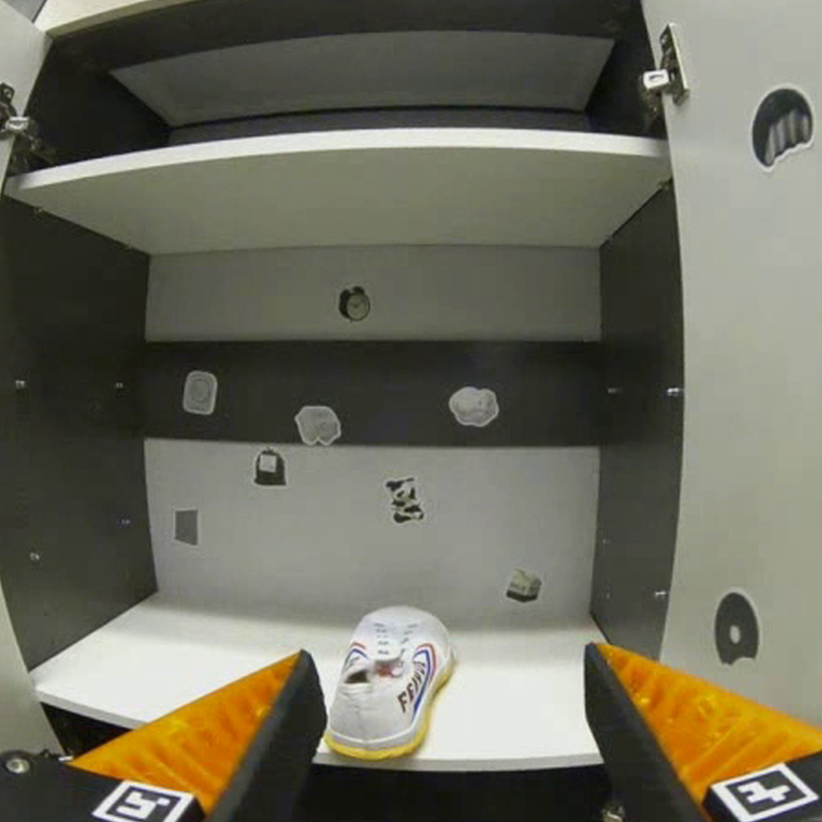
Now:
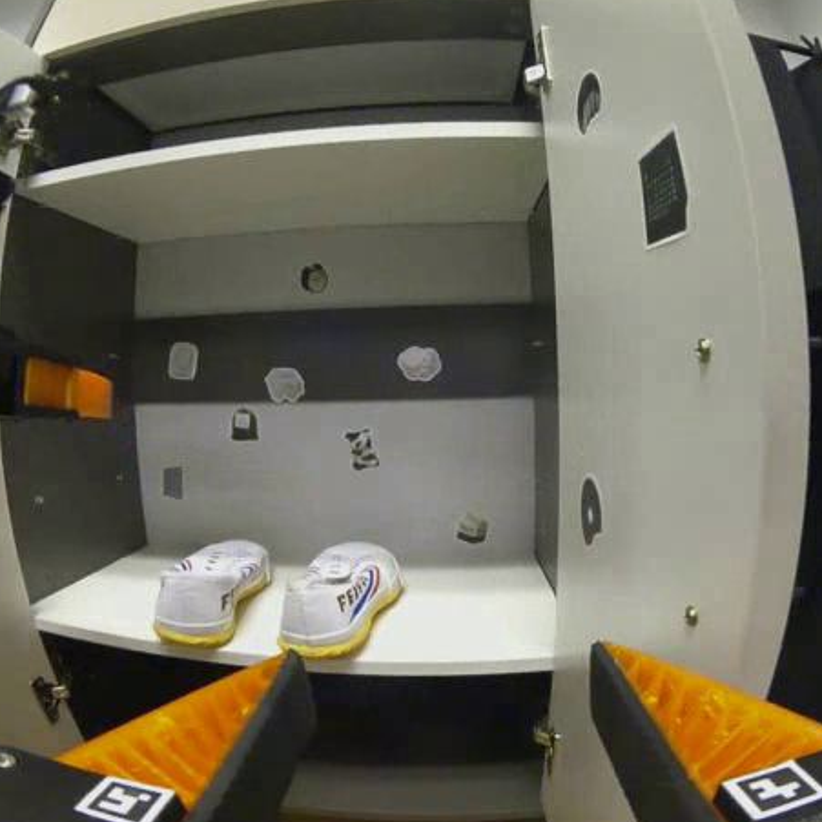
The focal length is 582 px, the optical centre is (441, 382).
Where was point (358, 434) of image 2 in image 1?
[400, 483]
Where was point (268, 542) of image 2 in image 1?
[296, 597]
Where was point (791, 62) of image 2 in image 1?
out of view
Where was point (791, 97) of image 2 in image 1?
out of view
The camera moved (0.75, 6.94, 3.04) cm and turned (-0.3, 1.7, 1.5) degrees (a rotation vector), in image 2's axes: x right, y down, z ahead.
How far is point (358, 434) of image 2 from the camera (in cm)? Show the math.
In image 1: (400, 483)
Lens distortion: too large to triangulate
Estimated depth ≈ 62.0 cm
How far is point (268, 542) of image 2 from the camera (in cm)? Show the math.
In image 1: (296, 597)
Lens distortion: too large to triangulate
Estimated depth ≈ 62.1 cm
